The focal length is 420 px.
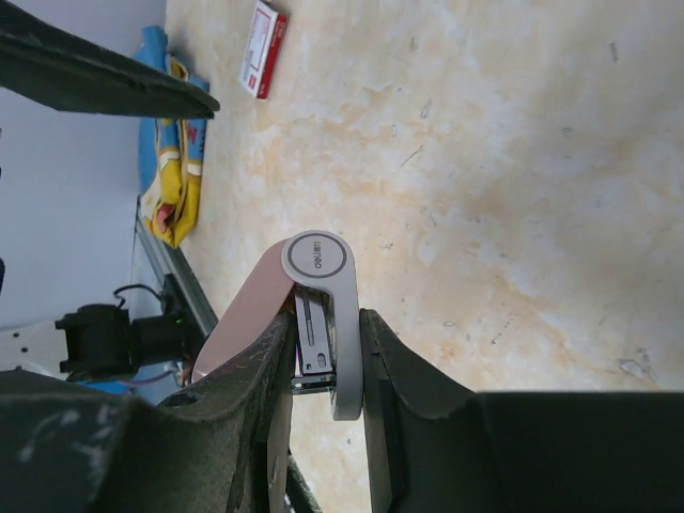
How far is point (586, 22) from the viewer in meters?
0.161

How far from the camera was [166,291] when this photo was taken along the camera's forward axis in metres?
0.609

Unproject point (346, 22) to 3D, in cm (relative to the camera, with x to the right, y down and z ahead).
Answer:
(0.3, -15.5, 27.1)

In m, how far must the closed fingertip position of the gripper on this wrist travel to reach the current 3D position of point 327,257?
0.021

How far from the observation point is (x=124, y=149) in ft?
2.251

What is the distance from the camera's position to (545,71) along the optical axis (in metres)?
0.175

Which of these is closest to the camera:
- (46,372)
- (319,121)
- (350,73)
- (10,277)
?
(350,73)

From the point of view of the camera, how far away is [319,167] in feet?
1.011

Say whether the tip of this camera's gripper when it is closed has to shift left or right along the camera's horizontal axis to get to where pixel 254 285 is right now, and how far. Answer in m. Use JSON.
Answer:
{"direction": "left", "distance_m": 0.026}

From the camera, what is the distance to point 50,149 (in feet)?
2.064

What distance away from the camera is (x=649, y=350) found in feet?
0.502

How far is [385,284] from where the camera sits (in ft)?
0.858

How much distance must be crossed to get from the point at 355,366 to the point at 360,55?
0.213m

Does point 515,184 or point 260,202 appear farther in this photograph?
point 260,202

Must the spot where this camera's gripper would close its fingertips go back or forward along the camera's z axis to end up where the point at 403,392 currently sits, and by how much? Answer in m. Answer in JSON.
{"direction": "back", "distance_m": 0.074}

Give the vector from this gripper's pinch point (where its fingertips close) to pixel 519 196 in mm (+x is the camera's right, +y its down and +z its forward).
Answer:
(84, -49, 39)

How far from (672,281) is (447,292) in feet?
0.326

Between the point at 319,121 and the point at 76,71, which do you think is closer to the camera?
the point at 76,71

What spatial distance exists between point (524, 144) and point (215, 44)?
0.377 metres

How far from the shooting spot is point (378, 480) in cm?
8.6

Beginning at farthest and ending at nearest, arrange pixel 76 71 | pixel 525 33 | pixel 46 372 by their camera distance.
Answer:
pixel 46 372
pixel 525 33
pixel 76 71

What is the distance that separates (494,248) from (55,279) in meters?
0.814

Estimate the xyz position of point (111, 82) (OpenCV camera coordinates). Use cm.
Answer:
(-6.2, -4.8, 11.1)

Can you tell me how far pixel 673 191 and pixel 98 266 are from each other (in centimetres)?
86.5

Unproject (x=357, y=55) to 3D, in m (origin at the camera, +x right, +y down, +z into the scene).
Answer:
(0.010, -0.131, 0.266)

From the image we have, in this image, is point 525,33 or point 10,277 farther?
point 10,277

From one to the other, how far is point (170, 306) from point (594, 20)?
1.882 feet
